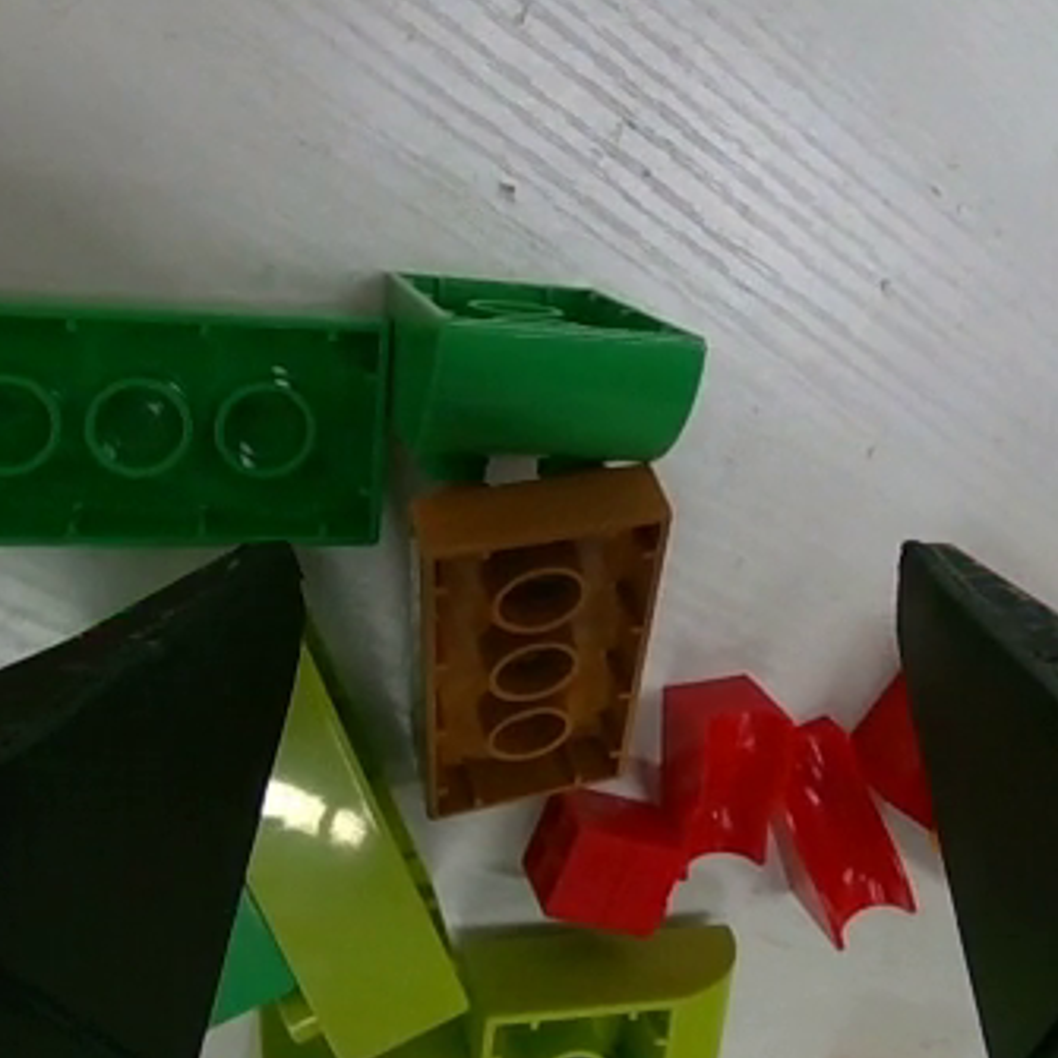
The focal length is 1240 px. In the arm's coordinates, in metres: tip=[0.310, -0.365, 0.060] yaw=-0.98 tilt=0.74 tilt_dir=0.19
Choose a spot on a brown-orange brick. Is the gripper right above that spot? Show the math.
Brown-orange brick: at (538, 636)
Spot straight below the gripper: (572, 551)
Offset right in the image ≈ -0.002 m
Offset up in the image ≈ -0.014 m
Image right, in the arm's axes = (cos(yaw), sin(yaw)) = (cos(-0.98), sin(-0.98)) = (0.557, -0.830)
Image up, in the arm's axes = (-sin(yaw), cos(yaw)) = (0.830, 0.557)
Move = offset right * image right + offset up * image up = -0.002 * (0.557, -0.830) + (-0.014) * (0.830, 0.557) = (-0.013, -0.006) m
New position = tip + move = (0.310, -0.365) + (-0.013, -0.006) = (0.297, -0.371) m
Length of the move = sqrt((-0.013)^2 + (-0.006)^2) = 0.014 m
Lined up (within 0.02 m)? 0.014 < 0.02, so yes
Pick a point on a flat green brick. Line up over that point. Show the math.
Flat green brick: at (124, 421)
Spot straight below the gripper: (572, 551)
Offset right in the image ≈ -0.053 m
Offset up in the image ≈ 0.015 m
Image right, in the arm's axes = (cos(yaw), sin(yaw)) = (cos(-0.98), sin(-0.98)) = (0.557, -0.830)
Image up, in the arm's axes = (-sin(yaw), cos(yaw)) = (0.830, 0.557)
Move = offset right * image right + offset up * image up = -0.053 * (0.557, -0.830) + 0.015 * (0.830, 0.557) = (-0.017, 0.052) m
New position = tip + move = (0.310, -0.365) + (-0.017, 0.052) = (0.293, -0.313) m
Length of the move = sqrt((-0.017)^2 + 0.052^2) = 0.055 m
Lined up before moving (within 0.02 m)? 0.055 >= 0.02, so no
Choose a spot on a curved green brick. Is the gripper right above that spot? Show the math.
Curved green brick: at (544, 367)
Spot straight below the gripper: (572, 551)
Offset right in the image ≈ -0.005 m
Offset up in the image ≈ 0.025 m
Image right, in the arm's axes = (cos(yaw), sin(yaw)) = (cos(-0.98), sin(-0.98)) = (0.557, -0.830)
Image up, in the arm's axes = (-sin(yaw), cos(yaw)) = (0.830, 0.557)
Move = offset right * image right + offset up * image up = -0.005 * (0.557, -0.830) + 0.025 * (0.830, 0.557) = (0.018, 0.018) m
New position = tip + move = (0.310, -0.365) + (0.018, 0.018) = (0.328, -0.347) m
Length of the move = sqrt(0.018^2 + 0.018^2) = 0.025 m
Lined up (within 0.02 m)? 0.025 >= 0.02, so no
